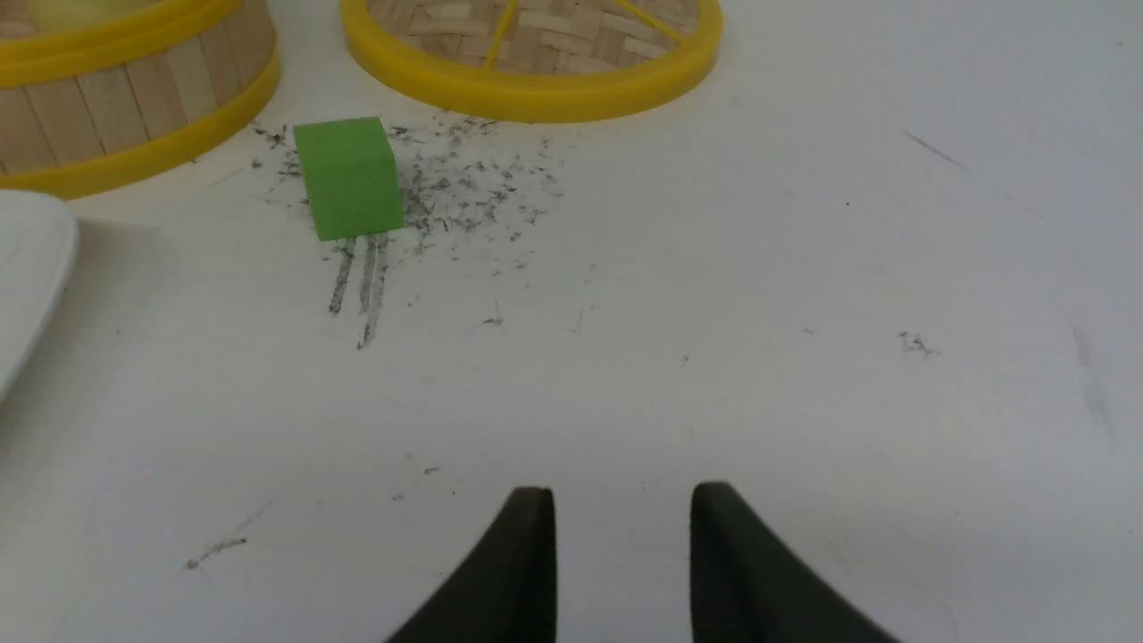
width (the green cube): 3.6 cm
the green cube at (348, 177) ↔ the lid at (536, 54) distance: 16.2 cm
